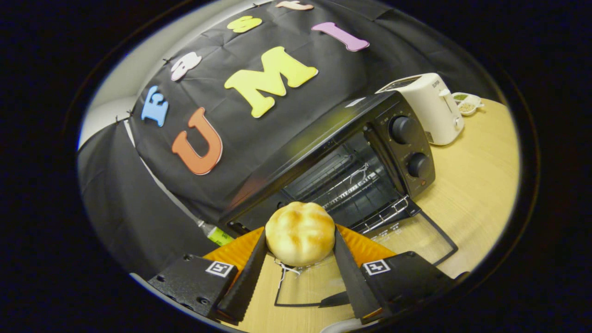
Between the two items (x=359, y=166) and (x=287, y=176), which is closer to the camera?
(x=287, y=176)

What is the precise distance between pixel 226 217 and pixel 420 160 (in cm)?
29.0

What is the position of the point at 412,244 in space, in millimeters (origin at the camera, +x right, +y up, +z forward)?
(165, -122, 150)

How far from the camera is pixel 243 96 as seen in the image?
0.546 m

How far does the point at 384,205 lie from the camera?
21.3 centimetres

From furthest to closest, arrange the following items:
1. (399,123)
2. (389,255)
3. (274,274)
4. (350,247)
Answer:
(274,274) → (399,123) → (350,247) → (389,255)

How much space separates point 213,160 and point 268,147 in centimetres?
27.9

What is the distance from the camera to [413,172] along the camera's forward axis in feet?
0.537

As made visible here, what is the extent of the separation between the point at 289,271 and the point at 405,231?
0.247m

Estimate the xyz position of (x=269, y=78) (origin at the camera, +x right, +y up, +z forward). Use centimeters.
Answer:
(-12.5, 45.3, 51.5)

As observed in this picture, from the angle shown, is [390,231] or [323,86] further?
[323,86]

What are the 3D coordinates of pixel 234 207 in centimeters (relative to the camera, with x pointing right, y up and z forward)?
(-9.6, -6.0, 20.4)

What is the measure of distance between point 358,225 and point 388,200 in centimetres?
6.9

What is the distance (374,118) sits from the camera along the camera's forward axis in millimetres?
143

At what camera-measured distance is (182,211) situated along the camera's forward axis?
63.3 centimetres

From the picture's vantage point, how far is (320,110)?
520 millimetres

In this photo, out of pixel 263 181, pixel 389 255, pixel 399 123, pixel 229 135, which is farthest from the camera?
pixel 229 135

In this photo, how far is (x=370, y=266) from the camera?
0.063 m

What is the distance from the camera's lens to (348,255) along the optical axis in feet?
0.275

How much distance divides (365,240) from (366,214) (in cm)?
13.8

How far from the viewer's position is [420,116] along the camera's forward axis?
0.208 meters

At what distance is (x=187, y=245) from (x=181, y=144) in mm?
612
